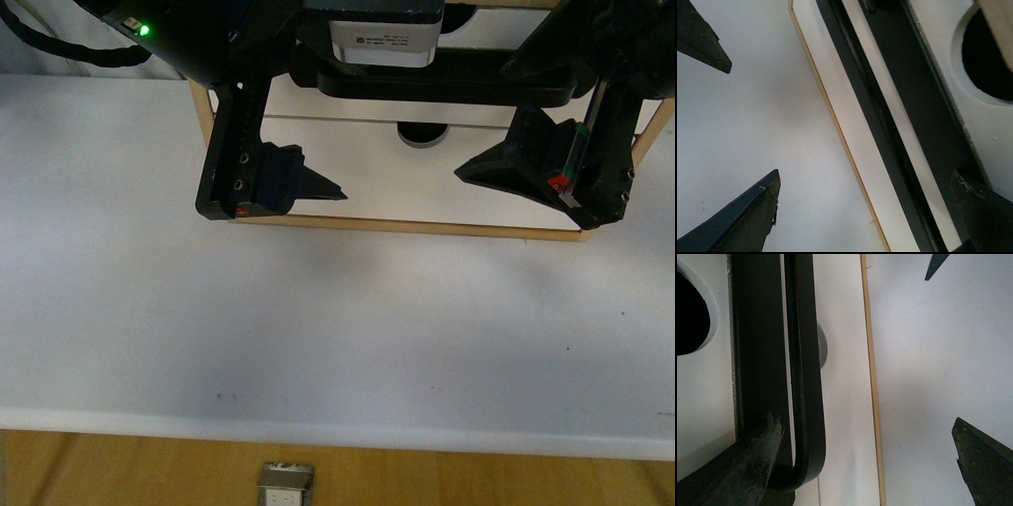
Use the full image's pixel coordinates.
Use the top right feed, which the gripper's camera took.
In the pointing direction, the distance still to close between the jaws and the bar near [876, 120] is 0.3 inches.
For the TCP to aim directly at the bar near [876, 120], the required in-plane correction is 0.3 inches to the right and 1.0 inches up.
